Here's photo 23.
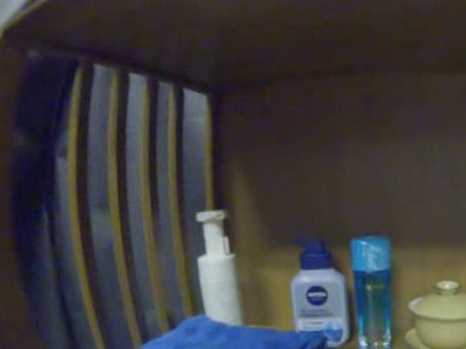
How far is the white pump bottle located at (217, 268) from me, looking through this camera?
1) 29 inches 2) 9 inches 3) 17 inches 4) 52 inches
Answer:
3) 17 inches
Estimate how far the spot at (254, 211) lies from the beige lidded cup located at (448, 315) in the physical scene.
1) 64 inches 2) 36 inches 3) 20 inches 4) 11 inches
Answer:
4) 11 inches
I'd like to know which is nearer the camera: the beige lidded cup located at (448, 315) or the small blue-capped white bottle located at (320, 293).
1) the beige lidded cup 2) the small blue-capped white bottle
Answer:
1) the beige lidded cup
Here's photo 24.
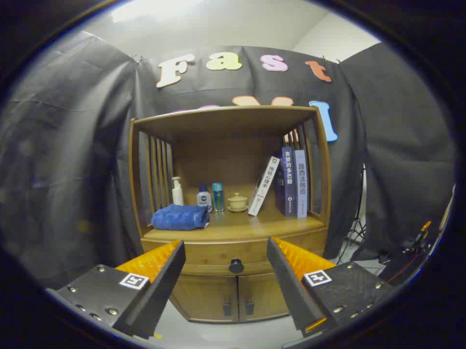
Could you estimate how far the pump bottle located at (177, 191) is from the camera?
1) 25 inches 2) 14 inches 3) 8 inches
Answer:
1) 25 inches
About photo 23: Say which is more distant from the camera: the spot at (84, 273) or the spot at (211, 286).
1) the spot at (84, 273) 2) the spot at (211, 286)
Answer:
2) the spot at (211, 286)
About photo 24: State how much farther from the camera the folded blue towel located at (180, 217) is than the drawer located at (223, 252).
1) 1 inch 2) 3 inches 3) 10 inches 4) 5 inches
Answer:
2) 3 inches
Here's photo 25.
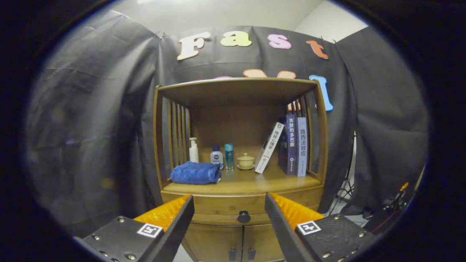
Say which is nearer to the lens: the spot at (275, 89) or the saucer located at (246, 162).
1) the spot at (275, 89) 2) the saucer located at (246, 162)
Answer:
1) the spot at (275, 89)
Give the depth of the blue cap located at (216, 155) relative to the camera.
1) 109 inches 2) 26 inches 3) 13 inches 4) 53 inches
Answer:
2) 26 inches
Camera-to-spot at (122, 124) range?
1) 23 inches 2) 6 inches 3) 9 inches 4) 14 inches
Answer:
1) 23 inches
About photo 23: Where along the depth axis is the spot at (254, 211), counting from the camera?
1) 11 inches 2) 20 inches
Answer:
2) 20 inches
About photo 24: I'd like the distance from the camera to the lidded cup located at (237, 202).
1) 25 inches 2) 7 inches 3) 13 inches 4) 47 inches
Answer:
1) 25 inches
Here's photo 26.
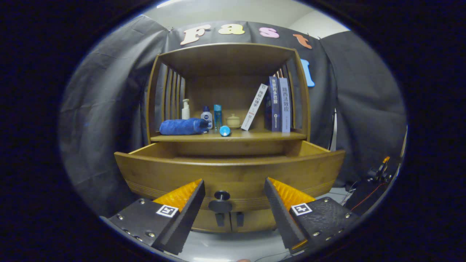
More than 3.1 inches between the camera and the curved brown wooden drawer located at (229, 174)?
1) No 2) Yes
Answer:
2) Yes
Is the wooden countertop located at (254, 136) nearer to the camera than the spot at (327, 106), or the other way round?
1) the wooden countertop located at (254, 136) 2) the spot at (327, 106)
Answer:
1) the wooden countertop located at (254, 136)
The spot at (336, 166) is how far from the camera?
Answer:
7 inches
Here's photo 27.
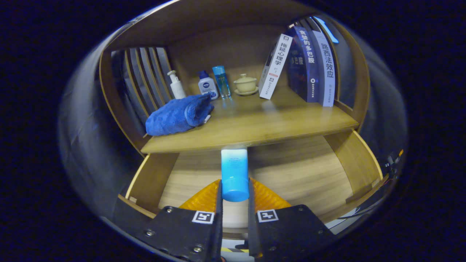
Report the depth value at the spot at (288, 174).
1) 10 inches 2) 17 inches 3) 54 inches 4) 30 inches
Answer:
1) 10 inches
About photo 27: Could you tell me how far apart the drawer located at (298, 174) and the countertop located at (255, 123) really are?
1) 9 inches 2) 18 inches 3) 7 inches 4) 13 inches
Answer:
3) 7 inches
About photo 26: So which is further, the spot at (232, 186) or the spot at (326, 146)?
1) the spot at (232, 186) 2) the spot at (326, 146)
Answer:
2) the spot at (326, 146)
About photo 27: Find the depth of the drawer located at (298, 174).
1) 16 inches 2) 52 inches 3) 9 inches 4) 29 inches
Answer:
3) 9 inches
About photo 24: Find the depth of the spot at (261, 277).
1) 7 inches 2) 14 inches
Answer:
2) 14 inches
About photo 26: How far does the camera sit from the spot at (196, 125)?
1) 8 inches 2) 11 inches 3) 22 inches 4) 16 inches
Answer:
4) 16 inches
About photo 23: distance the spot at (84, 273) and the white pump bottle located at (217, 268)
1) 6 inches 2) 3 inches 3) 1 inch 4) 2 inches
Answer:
1) 6 inches
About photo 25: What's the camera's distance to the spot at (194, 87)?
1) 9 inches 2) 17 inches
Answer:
2) 17 inches
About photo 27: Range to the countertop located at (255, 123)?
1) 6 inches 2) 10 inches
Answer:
2) 10 inches
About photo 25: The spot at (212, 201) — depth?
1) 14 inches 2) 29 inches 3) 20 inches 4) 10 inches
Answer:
1) 14 inches
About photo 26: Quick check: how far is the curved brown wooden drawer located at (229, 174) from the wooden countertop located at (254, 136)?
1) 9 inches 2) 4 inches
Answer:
1) 9 inches
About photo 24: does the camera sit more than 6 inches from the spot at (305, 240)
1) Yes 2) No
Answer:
1) Yes
